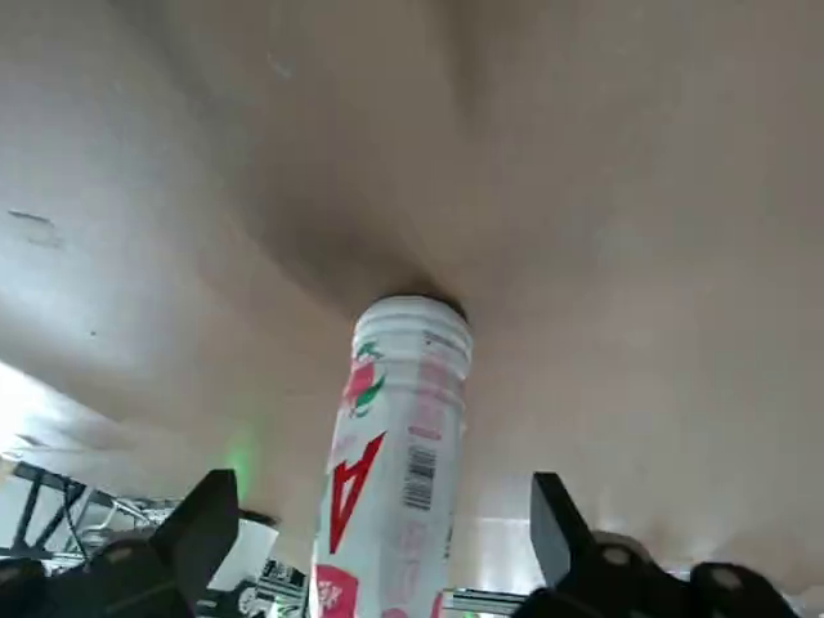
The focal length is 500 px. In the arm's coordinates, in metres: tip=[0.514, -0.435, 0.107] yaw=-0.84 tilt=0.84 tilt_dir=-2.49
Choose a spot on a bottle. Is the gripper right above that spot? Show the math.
Bottle: at (393, 438)
Spot straight below the gripper: (421, 219)
Offset right in the image: about -0.006 m
Offset up in the image: about -0.054 m
Image right, in the arm's axes = (cos(yaw), sin(yaw)) = (cos(-0.84), sin(-0.84)) = (0.667, -0.745)
Image up, in the arm's axes = (-sin(yaw), cos(yaw)) = (0.745, 0.667)
Move = offset right * image right + offset up * image up = -0.006 * (0.667, -0.745) + (-0.054) * (0.745, 0.667) = (-0.044, -0.032) m
Goal = tip + move = (0.514, -0.435) + (-0.044, -0.032) = (0.470, -0.467) m
Distance to move = sqrt((-0.044)^2 + (-0.032)^2) = 0.054 m
Lined up (within 0.02 m)? 0.054 >= 0.02, so no
